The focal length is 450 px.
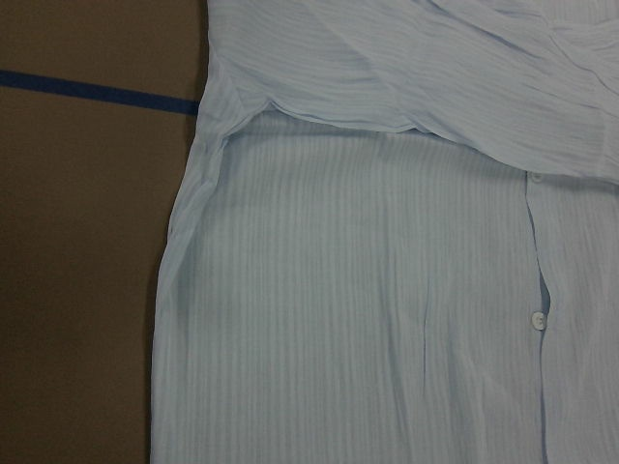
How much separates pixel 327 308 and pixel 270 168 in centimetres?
9.5

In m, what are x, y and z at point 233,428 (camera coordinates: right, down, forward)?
(-0.042, 0.107, 0.247)

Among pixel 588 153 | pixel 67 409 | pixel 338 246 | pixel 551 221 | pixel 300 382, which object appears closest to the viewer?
pixel 67 409

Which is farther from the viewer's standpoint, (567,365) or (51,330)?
(567,365)

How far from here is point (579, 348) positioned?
31.8cm

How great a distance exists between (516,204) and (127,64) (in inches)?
11.11

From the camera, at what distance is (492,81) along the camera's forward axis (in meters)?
0.349

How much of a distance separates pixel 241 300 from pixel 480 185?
0.623 ft

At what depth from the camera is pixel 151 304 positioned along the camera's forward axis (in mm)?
249

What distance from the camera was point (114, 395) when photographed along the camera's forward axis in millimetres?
235

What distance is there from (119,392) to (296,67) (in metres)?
0.228

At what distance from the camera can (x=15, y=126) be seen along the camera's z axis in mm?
248

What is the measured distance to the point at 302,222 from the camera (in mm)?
283

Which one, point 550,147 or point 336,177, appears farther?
point 550,147

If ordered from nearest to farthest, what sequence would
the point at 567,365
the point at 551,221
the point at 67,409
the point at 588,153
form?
the point at 67,409 → the point at 567,365 → the point at 551,221 → the point at 588,153

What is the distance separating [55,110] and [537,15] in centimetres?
37.8

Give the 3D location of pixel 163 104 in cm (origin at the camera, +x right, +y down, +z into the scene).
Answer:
(-8.9, -7.9, 27.5)

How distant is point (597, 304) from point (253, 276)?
0.837ft

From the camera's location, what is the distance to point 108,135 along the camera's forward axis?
26.1 cm

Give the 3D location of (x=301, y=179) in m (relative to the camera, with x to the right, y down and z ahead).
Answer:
(-0.006, -0.036, 0.289)

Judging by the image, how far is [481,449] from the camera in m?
0.282

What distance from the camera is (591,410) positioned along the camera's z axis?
1.018ft

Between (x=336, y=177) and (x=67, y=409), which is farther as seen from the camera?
(x=336, y=177)
